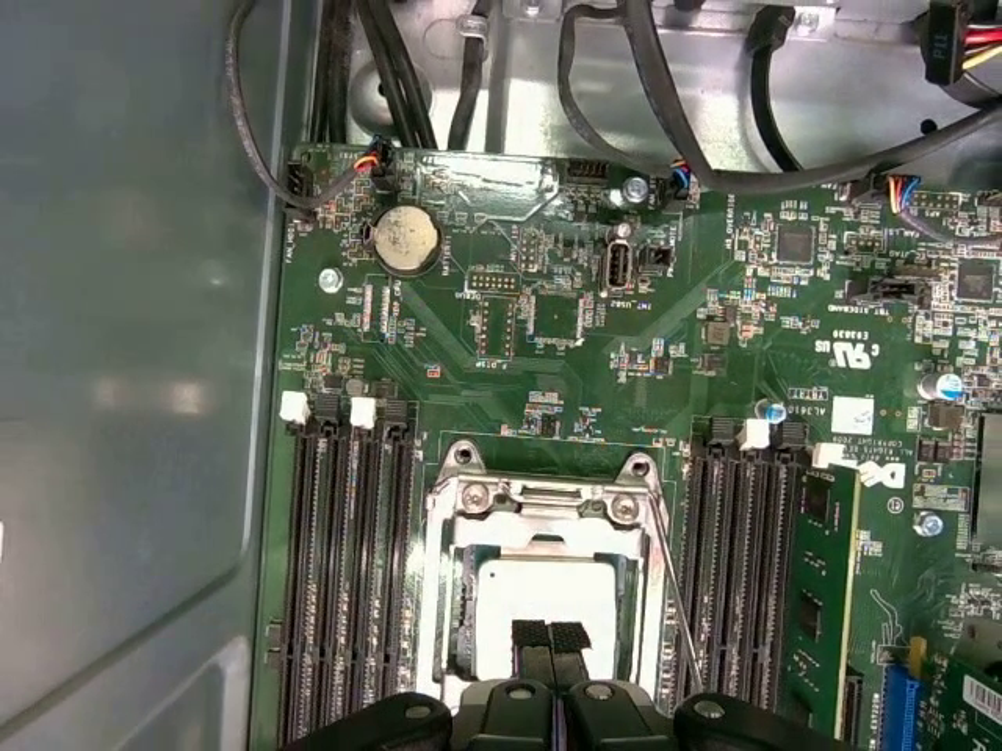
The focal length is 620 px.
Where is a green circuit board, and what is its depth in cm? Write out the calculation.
Pixel: (509, 348)
Opposite edges: (289, 227), (971, 514)
Span in pixels = √((971 − 289)² + (514 − 227)²) = 740 px
True span ≈ 23.7 cm
Distance = focal length × true span ÷ span in pixels = 620 × 23.7 ÷ 740 = 19.9 cm
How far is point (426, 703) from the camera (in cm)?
9.9
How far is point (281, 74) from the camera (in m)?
0.19
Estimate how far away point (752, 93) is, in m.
0.20
